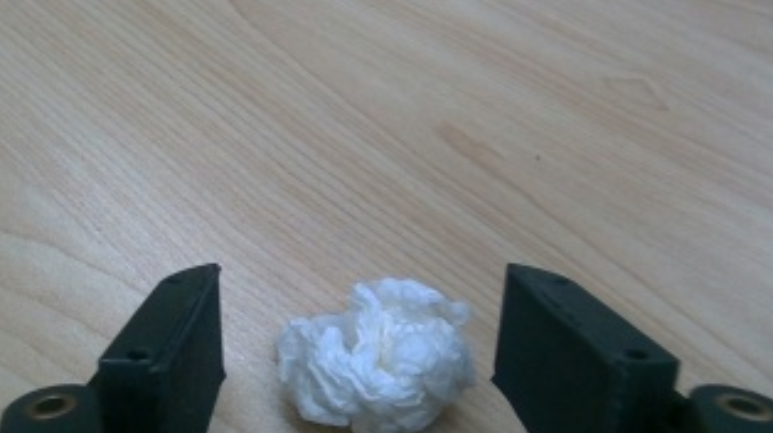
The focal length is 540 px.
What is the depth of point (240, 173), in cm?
14.9
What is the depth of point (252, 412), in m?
0.12
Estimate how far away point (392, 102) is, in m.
0.16
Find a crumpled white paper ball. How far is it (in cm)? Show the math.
Pixel: (377, 362)
Edge pixels: (348, 298), (421, 429)
Size in the image = √((421 - 348)² + (429 - 298)²) = 150 px
Actual size ≈ 2.9 cm
Depth = focal length × actual size / size in the image = 540 × 2.9 / 150 = 10.4 cm
